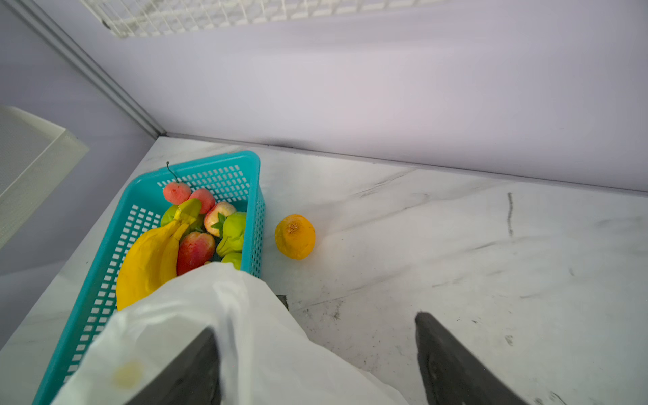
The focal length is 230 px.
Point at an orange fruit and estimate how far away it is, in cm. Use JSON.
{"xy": [295, 231], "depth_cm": 32.3}
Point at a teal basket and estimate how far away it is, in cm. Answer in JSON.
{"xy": [223, 173], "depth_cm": 40.6}
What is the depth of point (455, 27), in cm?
24.6
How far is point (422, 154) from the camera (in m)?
0.416
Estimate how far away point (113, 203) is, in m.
0.562
